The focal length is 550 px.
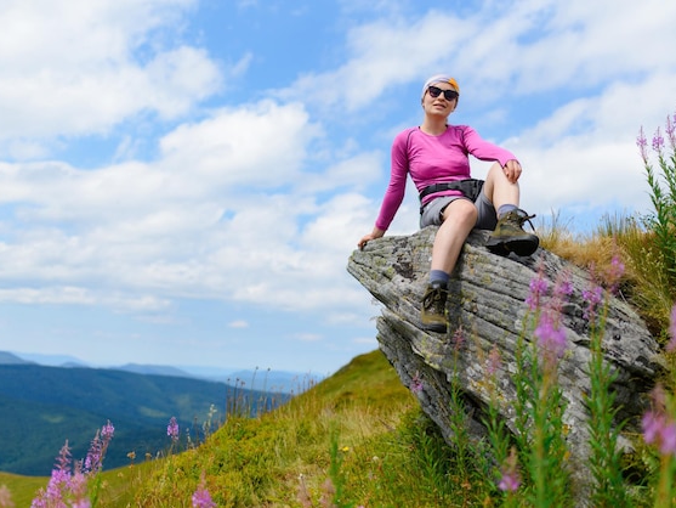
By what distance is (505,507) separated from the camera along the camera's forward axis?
7.97 feet

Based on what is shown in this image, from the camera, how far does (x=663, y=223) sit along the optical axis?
205 inches

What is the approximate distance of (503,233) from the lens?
16.2ft

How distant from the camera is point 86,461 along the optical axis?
12.7 ft

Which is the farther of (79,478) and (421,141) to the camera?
(421,141)

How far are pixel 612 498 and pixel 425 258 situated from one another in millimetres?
3509

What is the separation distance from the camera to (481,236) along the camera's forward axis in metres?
5.65

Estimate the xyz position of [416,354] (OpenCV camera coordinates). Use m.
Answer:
(0.82, 1.04, 5.67)

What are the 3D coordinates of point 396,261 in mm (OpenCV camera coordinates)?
(665, 90, 6214)

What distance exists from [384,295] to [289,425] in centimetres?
507

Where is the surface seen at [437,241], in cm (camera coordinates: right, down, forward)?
(96, -12, 526)

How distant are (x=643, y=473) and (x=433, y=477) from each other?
60.7 inches

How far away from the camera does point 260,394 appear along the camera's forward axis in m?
11.6

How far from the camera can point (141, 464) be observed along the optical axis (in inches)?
405

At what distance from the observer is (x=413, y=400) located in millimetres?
9957

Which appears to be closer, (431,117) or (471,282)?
(471,282)

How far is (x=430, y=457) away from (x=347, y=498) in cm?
205

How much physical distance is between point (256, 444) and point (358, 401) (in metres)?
3.30

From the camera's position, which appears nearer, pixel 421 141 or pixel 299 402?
pixel 421 141

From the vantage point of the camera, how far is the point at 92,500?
9.49 feet

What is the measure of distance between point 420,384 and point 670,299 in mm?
2556

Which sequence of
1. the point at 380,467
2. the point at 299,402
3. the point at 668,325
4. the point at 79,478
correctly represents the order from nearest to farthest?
the point at 79,478
the point at 668,325
the point at 380,467
the point at 299,402

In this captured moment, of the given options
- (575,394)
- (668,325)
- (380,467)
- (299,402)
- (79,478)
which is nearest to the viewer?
(79,478)
